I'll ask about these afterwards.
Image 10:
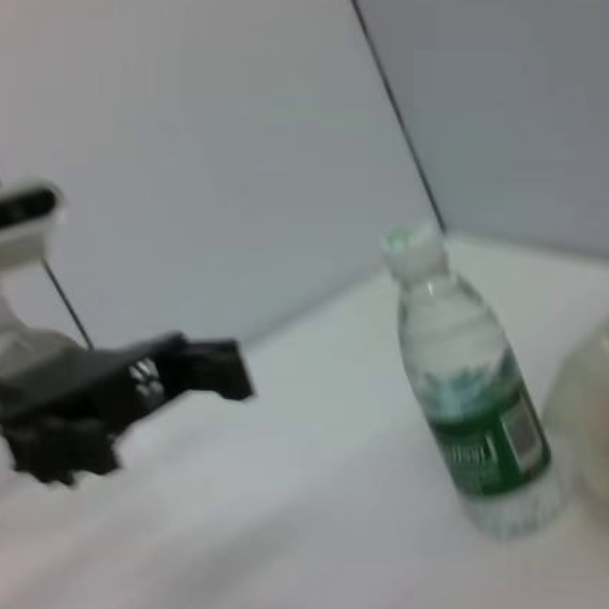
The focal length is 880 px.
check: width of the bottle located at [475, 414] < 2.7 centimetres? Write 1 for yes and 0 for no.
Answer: 0
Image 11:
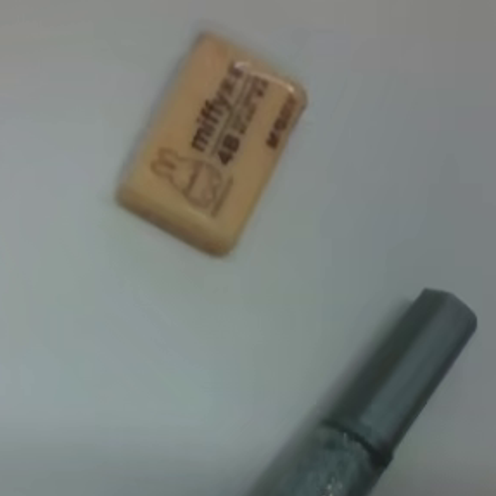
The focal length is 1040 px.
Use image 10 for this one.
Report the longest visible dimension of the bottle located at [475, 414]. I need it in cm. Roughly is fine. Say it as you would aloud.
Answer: Eighteen centimetres.
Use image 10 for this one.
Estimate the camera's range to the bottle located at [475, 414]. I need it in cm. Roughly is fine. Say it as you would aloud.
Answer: Forty-seven centimetres.
